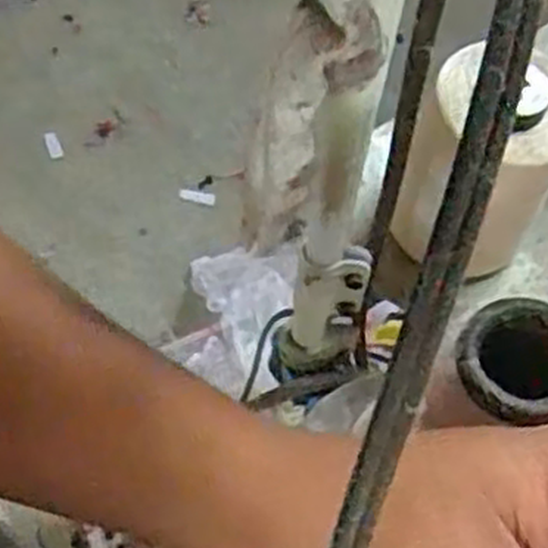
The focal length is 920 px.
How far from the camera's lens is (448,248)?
0.162m

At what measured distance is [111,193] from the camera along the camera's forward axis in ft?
5.543

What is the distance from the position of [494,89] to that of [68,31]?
5.923 ft

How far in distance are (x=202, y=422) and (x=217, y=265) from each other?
114.5 cm

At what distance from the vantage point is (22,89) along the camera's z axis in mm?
1742

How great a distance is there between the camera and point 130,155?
173.5cm

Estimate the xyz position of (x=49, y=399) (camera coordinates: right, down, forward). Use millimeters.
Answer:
(-66, 37, 273)

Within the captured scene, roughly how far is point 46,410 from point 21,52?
5.438 feet

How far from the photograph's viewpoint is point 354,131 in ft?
0.980

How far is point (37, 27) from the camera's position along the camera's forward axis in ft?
6.003

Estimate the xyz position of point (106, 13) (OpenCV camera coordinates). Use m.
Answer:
(-0.344, -0.536, 1.877)

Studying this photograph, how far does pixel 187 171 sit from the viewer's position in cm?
172.6

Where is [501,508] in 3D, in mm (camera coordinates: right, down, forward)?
(56, 57, 228)

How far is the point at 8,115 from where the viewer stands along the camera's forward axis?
5.600ft

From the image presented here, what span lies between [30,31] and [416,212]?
1.576 m

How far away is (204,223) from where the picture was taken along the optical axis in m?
1.681

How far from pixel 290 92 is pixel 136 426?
0.345ft

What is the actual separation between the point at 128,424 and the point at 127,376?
0.015 m
